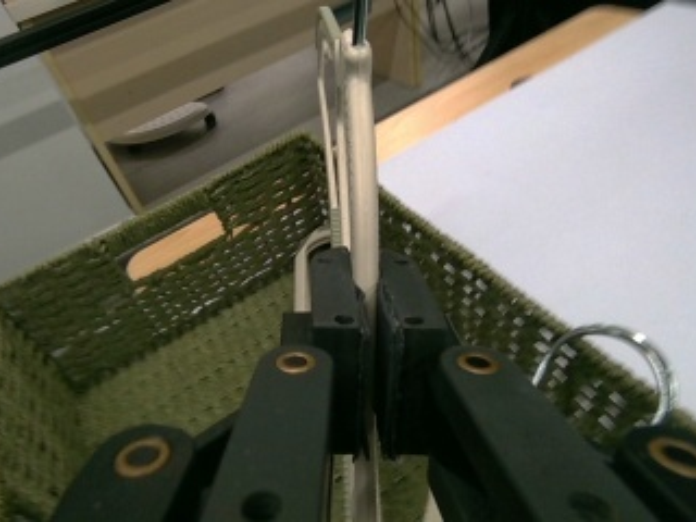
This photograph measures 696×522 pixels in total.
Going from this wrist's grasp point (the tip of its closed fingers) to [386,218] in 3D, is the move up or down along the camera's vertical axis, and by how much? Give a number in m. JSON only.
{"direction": "up", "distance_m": 0.036}

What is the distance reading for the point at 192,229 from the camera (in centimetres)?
50.8

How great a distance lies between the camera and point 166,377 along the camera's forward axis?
363 millimetres

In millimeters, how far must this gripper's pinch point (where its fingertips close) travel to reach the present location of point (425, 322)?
38

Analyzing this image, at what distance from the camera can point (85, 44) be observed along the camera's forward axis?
3.776 ft

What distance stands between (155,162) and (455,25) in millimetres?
1342

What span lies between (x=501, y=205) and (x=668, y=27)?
404mm

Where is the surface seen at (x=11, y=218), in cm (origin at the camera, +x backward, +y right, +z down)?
(-122.0, -92.2, -11.7)

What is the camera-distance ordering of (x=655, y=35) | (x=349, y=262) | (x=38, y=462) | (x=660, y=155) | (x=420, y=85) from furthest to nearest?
(x=420, y=85), (x=655, y=35), (x=660, y=155), (x=38, y=462), (x=349, y=262)

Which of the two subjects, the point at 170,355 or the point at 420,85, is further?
the point at 420,85

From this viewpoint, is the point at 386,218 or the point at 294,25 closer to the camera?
the point at 386,218

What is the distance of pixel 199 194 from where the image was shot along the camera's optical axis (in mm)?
341

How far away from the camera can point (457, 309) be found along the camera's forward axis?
289mm

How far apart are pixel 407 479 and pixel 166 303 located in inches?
8.87

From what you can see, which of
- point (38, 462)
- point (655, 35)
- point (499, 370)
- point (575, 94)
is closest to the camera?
point (499, 370)

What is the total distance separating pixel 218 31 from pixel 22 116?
0.576 m

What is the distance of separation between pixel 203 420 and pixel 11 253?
127.3 centimetres

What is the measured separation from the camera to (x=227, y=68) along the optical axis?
141.1 cm

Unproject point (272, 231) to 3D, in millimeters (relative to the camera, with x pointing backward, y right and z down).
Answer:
(-399, -64, -25)

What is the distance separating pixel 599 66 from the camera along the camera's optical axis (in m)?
0.593

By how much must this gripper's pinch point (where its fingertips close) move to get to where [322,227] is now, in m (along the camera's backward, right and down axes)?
(-0.304, -0.023, -0.037)

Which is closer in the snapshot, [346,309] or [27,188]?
[346,309]

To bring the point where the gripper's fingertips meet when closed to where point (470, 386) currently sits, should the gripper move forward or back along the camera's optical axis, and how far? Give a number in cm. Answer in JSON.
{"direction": "back", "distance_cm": 4.7}

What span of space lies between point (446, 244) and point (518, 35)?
152.3 centimetres

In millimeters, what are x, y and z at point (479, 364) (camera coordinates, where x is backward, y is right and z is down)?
(-73, 20, 16)

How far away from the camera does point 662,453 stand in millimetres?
60

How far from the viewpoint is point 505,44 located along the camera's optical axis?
1.544 m
